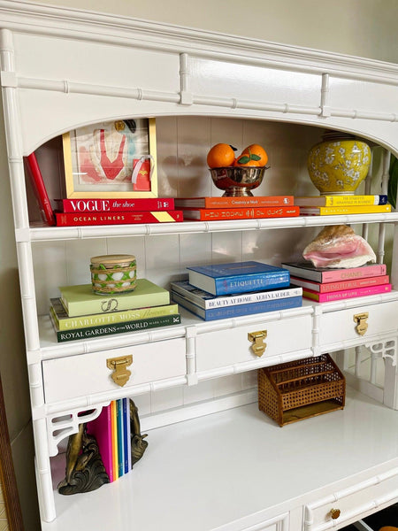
* **the red book located at x=118, y=218 long side:** 0.28 m
* **measured distance the blue book located at x=239, y=307 to the green book located at x=115, y=327:** 0.32 m
* **object length the blue book located at x=239, y=307:** 0.33 m
* **est. distance the pink book located at x=332, y=273 to the red book located at x=118, y=218:** 0.63 m
* **length (the orange book located at x=233, y=202):** 0.29 m
* **length (the green book located at x=115, y=327):** 0.29 m
